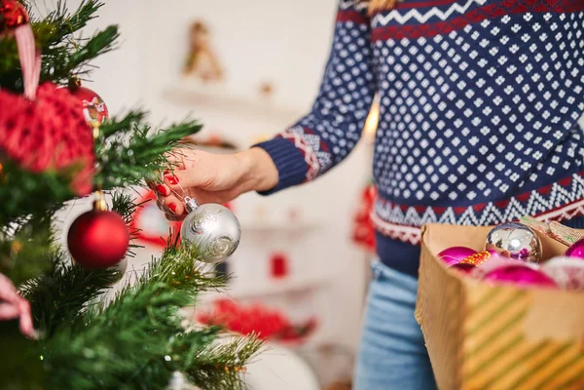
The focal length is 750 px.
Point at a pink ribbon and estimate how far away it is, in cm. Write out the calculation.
Pixel: (28, 59)
Endpoints: (23, 24), (33, 99)
Size in the image = √((33 - 23)² + (99 - 24)²) = 76 px
Physical size ≈ 7.8 cm
Depth = focal length · physical size / size in the image = 750 · 7.8 / 76 = 77.0 cm
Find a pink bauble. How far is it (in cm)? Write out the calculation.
Pixel: (520, 275)
Endpoints: (487, 273), (555, 282)
Size in the image = √((555 - 487)² + (282 - 273)²) = 69 px
Physical size ≈ 6.8 cm
Depth = focal length · physical size / size in the image = 750 · 6.8 / 69 = 73.9 cm
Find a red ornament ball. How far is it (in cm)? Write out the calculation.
Pixel: (98, 239)
Endpoints: (69, 251), (127, 227)
Size in the image = √((127 - 69)² + (251 - 227)²) = 63 px
Physical size ≈ 6.4 cm
Depth = focal length · physical size / size in the image = 750 · 6.4 / 63 = 76.2 cm
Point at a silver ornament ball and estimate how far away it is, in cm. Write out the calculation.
Pixel: (211, 231)
Endpoints: (185, 199), (231, 254)
Size in the image = √((231 - 185)² + (254 - 199)²) = 72 px
Physical size ≈ 8.8 cm
Depth = focal length · physical size / size in the image = 750 · 8.8 / 72 = 91.7 cm
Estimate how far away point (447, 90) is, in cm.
115.6
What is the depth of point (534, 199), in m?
1.11
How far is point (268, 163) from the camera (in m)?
1.18
